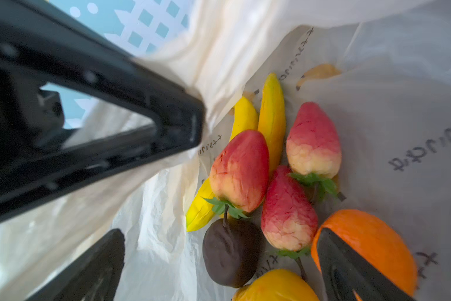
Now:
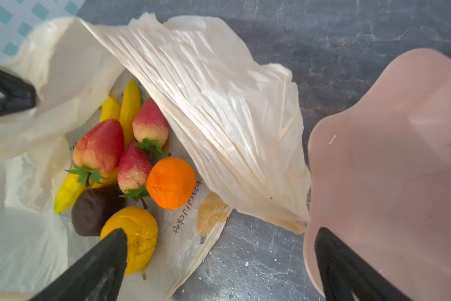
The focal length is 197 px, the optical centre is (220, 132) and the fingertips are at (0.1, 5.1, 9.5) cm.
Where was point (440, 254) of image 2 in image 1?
out of view
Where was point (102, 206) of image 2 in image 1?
[241, 253]
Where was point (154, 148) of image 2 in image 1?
[319, 186]
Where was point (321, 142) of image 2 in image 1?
out of view
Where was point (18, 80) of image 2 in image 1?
[180, 92]
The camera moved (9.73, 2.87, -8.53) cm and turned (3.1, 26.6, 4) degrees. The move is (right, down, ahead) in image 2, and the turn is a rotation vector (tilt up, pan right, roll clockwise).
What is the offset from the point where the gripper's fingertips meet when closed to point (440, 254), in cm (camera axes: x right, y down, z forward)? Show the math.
Same point in image 1: out of view, so can't triangulate
Depth ≈ 16.7 cm
Right of the camera ≈ 18.6 cm
Down from the camera ≈ 9.7 cm
Offset = (right, down, depth) - fingertips = (18.6, 9.7, 16.7) - (0.1, 5.1, 9.5) = (18.5, 4.6, 7.2) cm
Between the fingers? no
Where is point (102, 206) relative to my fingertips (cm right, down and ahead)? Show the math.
Same point in image 1: (241, 253)
Lens distortion: small
With the camera's turn undone = (241, 253) rotated by (-3.1, -26.6, -4) degrees = (155, 277)
Disparity in y = 277 - 206 = 71 px
Pixels from centre = 277 - 132 = 145 px
Depth = (focal length × move down - pixels from centre × move ahead) / disparity = (197 × 2.87 - 145 × (-8.53)) / 71 = (565.39 - (-1236.85)) / 71 = 1802.24 / 71 = 25.4 cm
Right of the camera ≈ -15.2 cm
Down from the camera ≈ 8.9 cm
Offset = (right, down, depth) - fingertips = (-15.2, 8.9, 25.4) - (0.1, 5.1, 9.5) = (-15.3, 3.8, 15.9) cm
Between the fingers? no
